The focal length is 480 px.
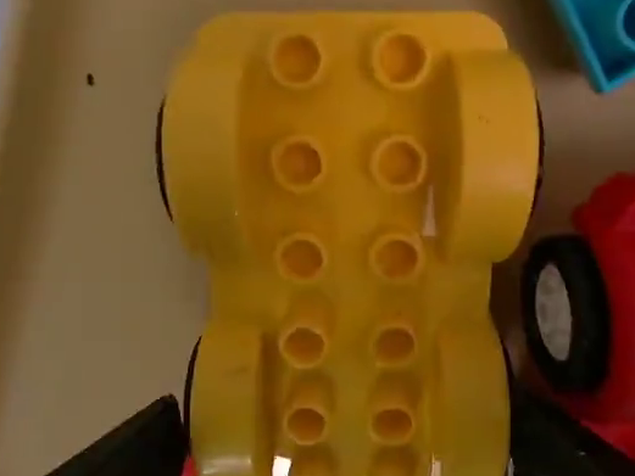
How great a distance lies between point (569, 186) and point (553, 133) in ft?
0.040

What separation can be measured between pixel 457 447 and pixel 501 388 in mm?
13

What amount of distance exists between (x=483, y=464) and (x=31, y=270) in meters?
0.106

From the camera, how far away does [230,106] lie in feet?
0.236

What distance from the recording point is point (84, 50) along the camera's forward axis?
0.101 meters

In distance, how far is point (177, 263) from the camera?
0.363 ft

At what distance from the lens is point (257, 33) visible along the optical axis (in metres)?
0.078

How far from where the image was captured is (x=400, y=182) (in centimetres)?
7.8

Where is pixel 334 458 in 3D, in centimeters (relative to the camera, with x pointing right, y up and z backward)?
(0.3, -4.2, -9.0)

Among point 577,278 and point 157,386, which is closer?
point 577,278

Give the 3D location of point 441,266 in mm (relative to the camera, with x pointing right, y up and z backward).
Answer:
(22, -5, -83)

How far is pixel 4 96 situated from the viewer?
0.105m

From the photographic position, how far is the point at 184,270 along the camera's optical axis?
0.111m

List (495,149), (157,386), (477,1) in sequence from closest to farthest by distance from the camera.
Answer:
(495,149), (477,1), (157,386)

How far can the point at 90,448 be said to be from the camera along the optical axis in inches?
2.82

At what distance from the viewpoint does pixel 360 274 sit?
84 millimetres

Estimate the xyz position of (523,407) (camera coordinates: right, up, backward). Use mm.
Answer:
(38, -31, -85)

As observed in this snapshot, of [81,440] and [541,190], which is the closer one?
[541,190]

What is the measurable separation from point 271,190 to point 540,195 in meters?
0.059

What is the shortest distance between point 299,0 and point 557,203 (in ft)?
0.225

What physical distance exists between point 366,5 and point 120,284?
8.2cm

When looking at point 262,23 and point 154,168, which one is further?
point 154,168

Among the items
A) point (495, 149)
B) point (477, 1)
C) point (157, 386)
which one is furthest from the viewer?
point (157, 386)
